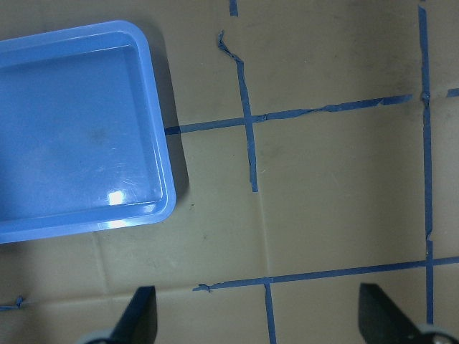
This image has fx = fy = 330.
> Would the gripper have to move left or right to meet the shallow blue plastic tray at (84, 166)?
left
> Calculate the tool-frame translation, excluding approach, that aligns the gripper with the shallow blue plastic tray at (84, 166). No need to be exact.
left: 22 cm and up: 3 cm
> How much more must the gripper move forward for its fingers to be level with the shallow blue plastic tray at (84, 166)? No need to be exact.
32 cm
